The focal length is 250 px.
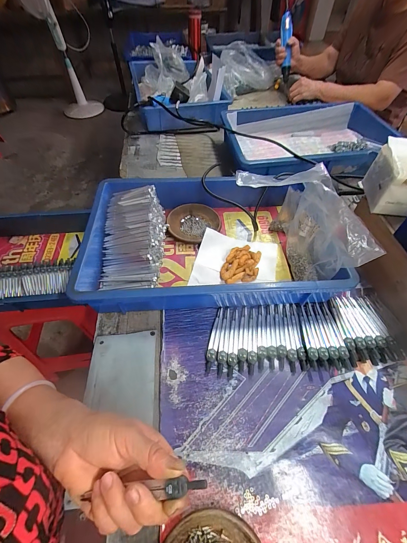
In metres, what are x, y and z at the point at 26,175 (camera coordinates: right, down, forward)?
(-1.113, -0.605, 1.559)

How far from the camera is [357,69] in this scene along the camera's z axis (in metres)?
0.895

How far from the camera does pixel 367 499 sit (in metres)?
0.285

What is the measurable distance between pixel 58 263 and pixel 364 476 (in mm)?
693

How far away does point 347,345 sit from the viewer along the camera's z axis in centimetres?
37.1

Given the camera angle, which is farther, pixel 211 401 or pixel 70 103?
pixel 70 103

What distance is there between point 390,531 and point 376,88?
1.102m

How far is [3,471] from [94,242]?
0.338 metres

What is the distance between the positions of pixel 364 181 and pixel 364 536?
0.502 meters

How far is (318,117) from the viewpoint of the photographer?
74.0 centimetres

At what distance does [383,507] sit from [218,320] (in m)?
0.291

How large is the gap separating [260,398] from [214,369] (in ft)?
0.244

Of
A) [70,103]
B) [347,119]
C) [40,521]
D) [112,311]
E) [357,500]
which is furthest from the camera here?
[70,103]

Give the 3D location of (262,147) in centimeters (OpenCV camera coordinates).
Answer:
(17.3, -36.0, 71.9)

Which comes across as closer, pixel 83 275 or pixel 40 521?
pixel 40 521

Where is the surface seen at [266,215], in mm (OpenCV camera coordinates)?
(143, -127, 558)

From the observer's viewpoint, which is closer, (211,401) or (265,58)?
(211,401)

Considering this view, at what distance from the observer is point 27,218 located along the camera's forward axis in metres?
0.686

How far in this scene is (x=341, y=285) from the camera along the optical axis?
36.8 centimetres

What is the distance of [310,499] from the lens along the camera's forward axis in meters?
0.284

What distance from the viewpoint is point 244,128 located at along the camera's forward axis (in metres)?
0.742

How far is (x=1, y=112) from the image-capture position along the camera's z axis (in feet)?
6.222

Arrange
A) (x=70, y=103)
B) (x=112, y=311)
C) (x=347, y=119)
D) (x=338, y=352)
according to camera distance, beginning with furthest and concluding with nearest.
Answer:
1. (x=70, y=103)
2. (x=347, y=119)
3. (x=112, y=311)
4. (x=338, y=352)
